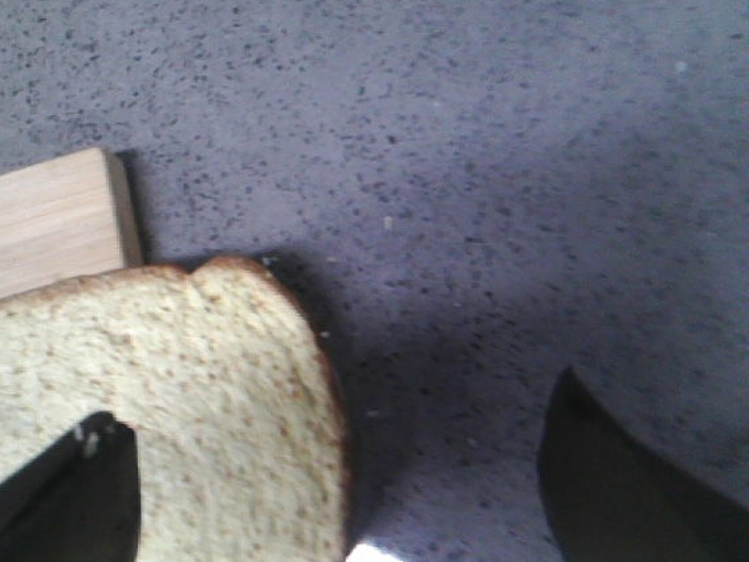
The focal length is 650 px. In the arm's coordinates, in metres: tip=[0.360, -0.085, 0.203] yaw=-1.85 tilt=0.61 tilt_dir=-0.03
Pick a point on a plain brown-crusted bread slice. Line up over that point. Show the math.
Plain brown-crusted bread slice: at (206, 357)
Where the gripper would land: (385, 442)
Gap right in the image ≈ -0.047 m
Gap up in the image ≈ 0.025 m
Image right, in the arm's axes = (cos(yaw), sin(yaw)) = (cos(-1.85), sin(-1.85)) = (-0.276, -0.961)
Image up, in the arm's axes = (-sin(yaw), cos(yaw)) = (0.961, -0.276)
Move = gap right · image right + gap up · image up = -0.047 · (-0.276, -0.961) + 0.025 · (0.961, -0.276) = (0.037, 0.038) m
Target = tip + move = (0.360, -0.085) + (0.037, 0.038) = (0.397, -0.047) m
Distance to move = √(0.037² + 0.038²) = 0.053 m
Lined up already (within 0.02 m)? 0.053 ≥ 0.02, so no
